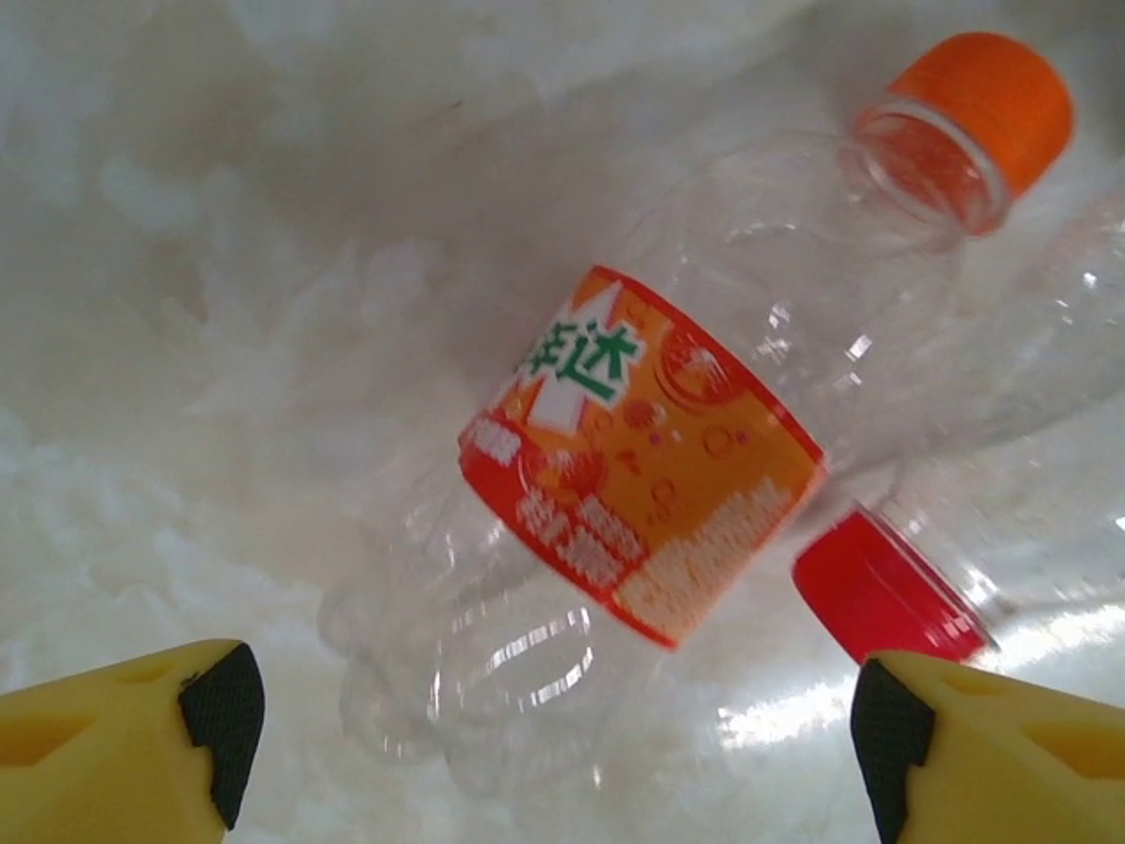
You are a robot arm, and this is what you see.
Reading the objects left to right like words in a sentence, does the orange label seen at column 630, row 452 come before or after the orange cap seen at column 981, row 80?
Before.
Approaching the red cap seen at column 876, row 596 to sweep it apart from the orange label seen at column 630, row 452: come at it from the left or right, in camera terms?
Left.
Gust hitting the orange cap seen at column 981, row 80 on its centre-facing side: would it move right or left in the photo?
Right.
